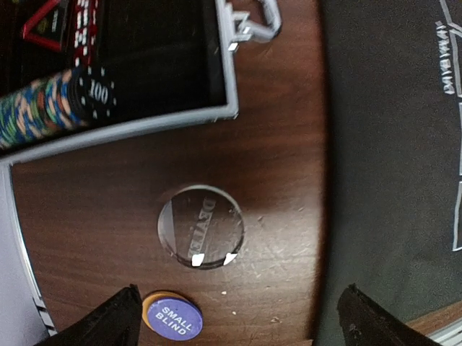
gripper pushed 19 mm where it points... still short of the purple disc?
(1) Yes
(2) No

1

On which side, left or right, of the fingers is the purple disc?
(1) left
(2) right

1

